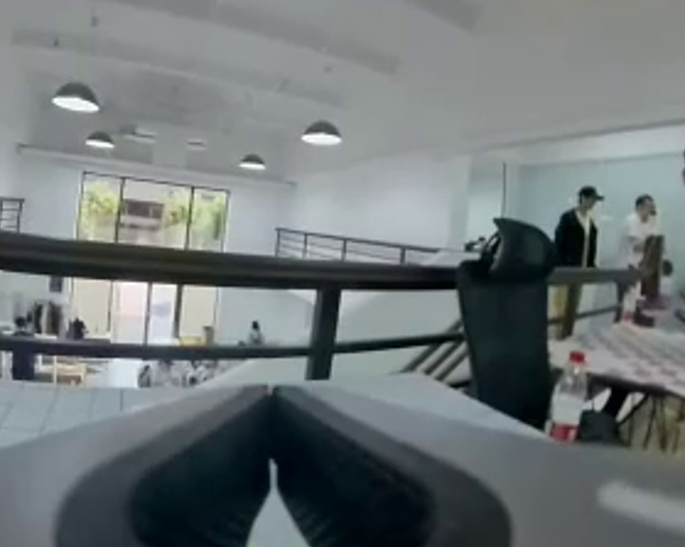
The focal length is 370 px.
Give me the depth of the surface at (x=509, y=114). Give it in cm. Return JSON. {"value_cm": 354.1}
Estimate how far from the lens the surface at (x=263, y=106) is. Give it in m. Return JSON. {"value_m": 5.337}
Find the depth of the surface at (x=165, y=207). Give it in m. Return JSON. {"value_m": 5.295}
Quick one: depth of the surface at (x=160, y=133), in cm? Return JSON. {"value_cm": 489.8}
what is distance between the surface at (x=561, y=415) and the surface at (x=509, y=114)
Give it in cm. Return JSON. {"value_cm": 361.4}
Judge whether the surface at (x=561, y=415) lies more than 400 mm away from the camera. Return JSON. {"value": true}
